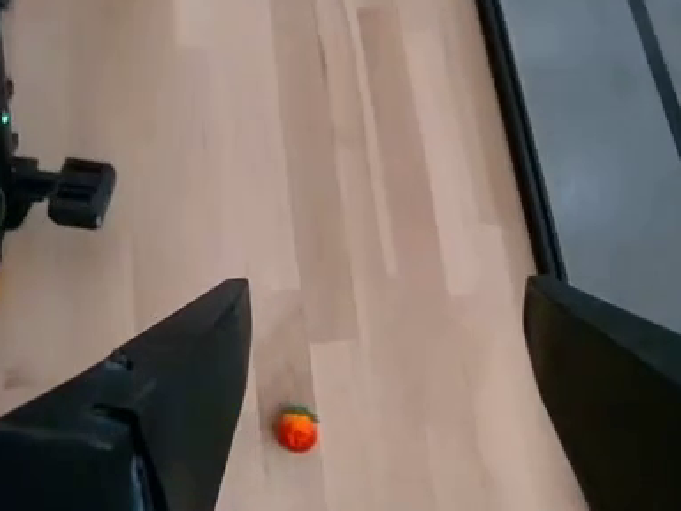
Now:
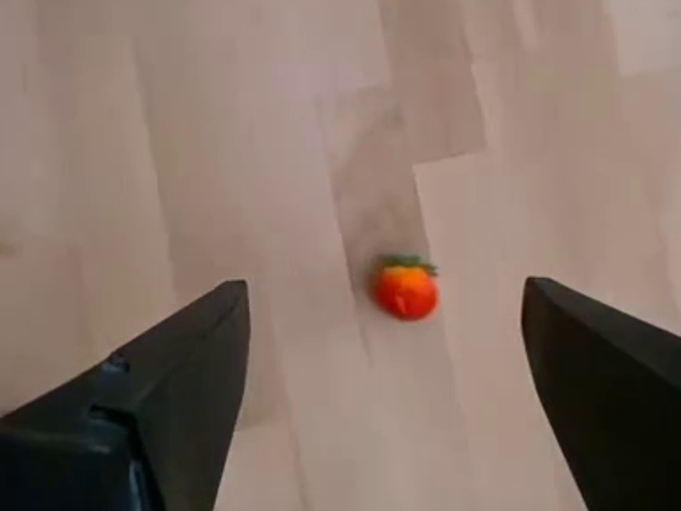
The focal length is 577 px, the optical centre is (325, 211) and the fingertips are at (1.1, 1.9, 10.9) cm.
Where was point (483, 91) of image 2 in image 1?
[358, 299]
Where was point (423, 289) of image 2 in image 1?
[308, 431]
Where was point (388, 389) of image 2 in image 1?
[278, 504]
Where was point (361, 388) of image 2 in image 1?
[259, 501]
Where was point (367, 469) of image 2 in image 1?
out of view
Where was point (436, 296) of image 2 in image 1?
[316, 436]
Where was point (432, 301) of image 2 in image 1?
[313, 440]
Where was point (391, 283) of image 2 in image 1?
[287, 425]
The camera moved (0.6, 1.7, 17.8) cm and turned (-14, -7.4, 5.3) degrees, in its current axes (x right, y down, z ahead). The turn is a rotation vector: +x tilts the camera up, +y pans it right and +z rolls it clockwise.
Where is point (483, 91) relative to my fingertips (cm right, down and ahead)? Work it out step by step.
In image 1: (358, 299)
Lens distortion: small
Without the rotation = (358, 299) rotated by (14, 7.4, -5.3) degrees = (435, 150)
Parallax in y = 150 - 91 = 59 px
Pixels from centre = 150 - 211 = -61 px
Depth = (focal length * move down - pixels from centre * move ahead) / parallax = (577 * 1.7 - (-61) * 17.8) / 59 = (980.9 - (-1085.8)) / 59 = 2066.7 / 59 = 35.0 cm
Right of the camera = (x - centre x) * depth / focal length = (483 - 325) * 35.0 / 577 = 9.6 cm
Down from the camera = (y - centre y) * depth / focal length = (91 - 211) * 35.0 / 577 = -7.3 cm
From the fingertips = (right, down, depth) - fingertips = (9.6, -7.3, 35.0) - (1.1, 1.9, 10.9) = (8.5, -9.2, 24.1) cm
Would the fingertips close on that exact spot? no
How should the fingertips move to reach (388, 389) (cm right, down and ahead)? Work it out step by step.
In image 1: (278, 504)
Lens distortion: too large to triangulate
Depth ≈ 32.4 cm
Right of the camera = (x - centre x) * depth / focal length = (388 - 325) * 32.4 / 577 = 3.5 cm
Down from the camera = (y - centre y) * depth / focal length = (389 - 211) * 32.4 / 577 = 10.0 cm
From the fingertips = (right, down, depth) - fingertips = (3.5, 10.0, 32.4) - (1.1, 1.9, 10.9) = (2.4, 8.1, 21.5) cm
Would the fingertips close on that exact spot? no
